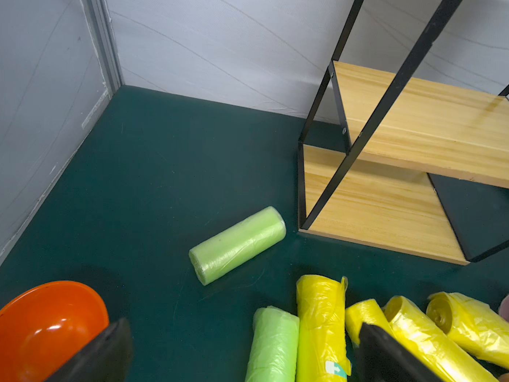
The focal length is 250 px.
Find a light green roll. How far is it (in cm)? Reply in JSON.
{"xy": [257, 233], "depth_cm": 34.1}
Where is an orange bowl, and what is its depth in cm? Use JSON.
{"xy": [36, 333], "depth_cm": 25.4}
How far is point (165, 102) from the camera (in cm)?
55.4
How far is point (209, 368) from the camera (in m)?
0.279
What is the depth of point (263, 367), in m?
0.253
